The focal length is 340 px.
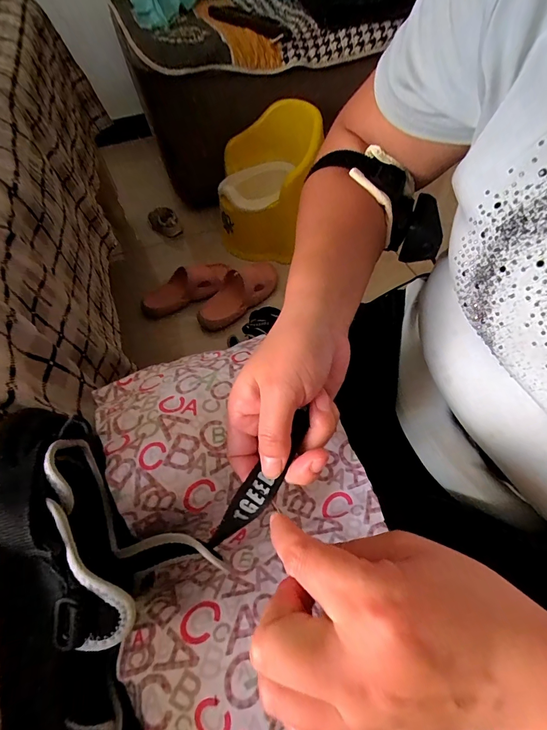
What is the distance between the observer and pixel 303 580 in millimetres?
146

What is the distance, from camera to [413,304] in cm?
35.5

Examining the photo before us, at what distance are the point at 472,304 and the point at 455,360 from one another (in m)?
0.048

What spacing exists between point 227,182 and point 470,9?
0.877m

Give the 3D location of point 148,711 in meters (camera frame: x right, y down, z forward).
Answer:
(-0.066, 0.182, 0.180)

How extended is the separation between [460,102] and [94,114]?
968 mm

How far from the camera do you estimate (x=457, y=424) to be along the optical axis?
0.274m

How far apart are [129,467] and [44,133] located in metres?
0.548

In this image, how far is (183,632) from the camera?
19.5 centimetres

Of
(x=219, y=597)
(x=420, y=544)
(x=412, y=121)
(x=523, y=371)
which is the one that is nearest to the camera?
(x=420, y=544)

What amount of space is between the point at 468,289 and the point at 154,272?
1033 mm

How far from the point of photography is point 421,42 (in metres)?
0.221

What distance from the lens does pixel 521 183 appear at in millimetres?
167

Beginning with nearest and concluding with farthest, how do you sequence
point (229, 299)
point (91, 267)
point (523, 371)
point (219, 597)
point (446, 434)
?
1. point (523, 371)
2. point (219, 597)
3. point (446, 434)
4. point (91, 267)
5. point (229, 299)

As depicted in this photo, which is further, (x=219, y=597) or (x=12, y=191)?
(x=12, y=191)

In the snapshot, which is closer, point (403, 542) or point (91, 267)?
point (403, 542)

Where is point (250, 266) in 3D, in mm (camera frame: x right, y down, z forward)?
(-65, -275, 958)

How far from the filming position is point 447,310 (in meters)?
0.255

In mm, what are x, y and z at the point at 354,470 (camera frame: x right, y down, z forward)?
(62, 81, 262)

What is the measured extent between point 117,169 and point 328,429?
128.2 cm

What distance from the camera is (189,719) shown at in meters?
0.175

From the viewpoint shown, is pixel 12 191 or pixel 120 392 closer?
pixel 120 392

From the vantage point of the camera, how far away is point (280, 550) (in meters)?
0.162
